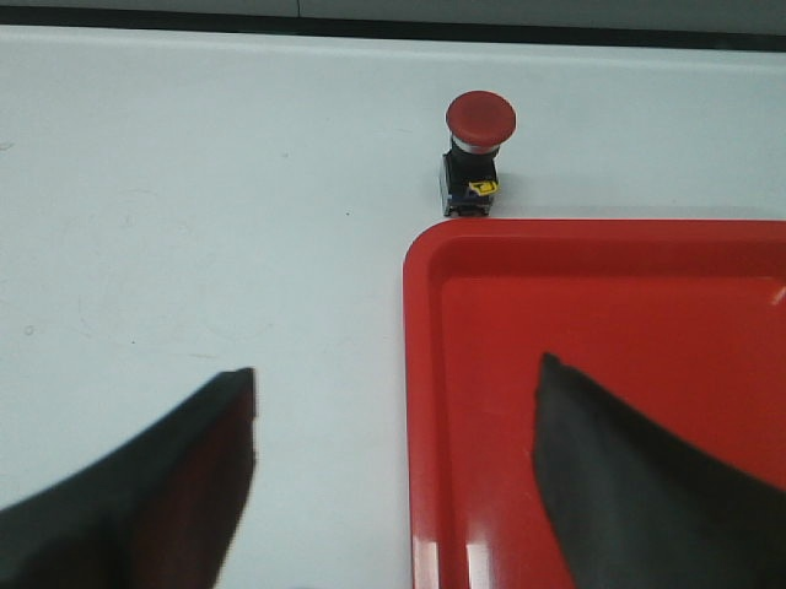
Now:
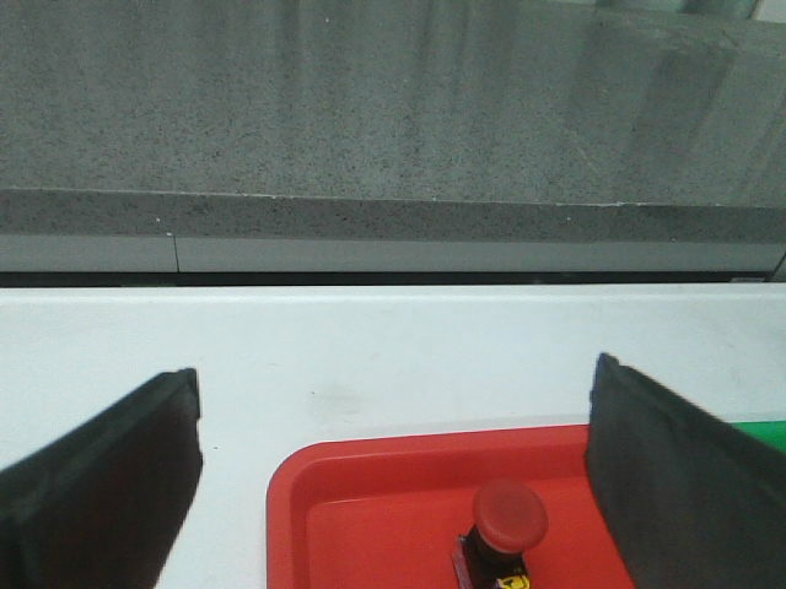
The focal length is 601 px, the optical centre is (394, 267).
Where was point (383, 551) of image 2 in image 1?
[519, 332]
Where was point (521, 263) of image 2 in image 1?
[708, 20]
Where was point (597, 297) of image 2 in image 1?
out of view
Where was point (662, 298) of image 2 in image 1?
out of view
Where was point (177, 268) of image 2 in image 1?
[297, 12]
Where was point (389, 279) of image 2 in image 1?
[538, 36]
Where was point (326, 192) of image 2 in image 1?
out of view
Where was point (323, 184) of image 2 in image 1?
out of view
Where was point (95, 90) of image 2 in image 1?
out of view
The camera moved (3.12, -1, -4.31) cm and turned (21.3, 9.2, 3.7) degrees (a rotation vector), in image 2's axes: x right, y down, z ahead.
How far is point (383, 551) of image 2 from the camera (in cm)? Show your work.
Same point in image 1: (519, 332)
Lens distortion: small
Without the rotation = (519, 332) rotated by (-21.3, -9.2, -3.7) degrees = (440, 569)
Parallax in x = 440 − 383 = 57 px
Pixels from centre = 440 − 394 = 46 px
Depth = (focal length × move right − pixels from centre × move ahead) / parallax = (601 × 3.12 − 46 × (-4.31)) / 57 = (1875.12 − (-198.26)) / 57 = 2073.38 / 57 = 36.4 cm
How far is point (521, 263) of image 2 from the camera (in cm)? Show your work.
Same point in image 1: (708, 20)
Lens distortion: small
Without the rotation = (708, 20) rotated by (-21.3, -9.2, -3.7) degrees = (567, 250)
Parallax in x = 567 − 521 = 46 px
Pixels from centre = 567 − 394 = 173 px
Depth = (focal length × move right − pixels from centre × move ahead) / parallax = (601 × 3.12 − 173 × (-4.31)) / 46 = (1875.12 − (-745.63)) / 46 = 2620.75 / 46 = 57.0 cm
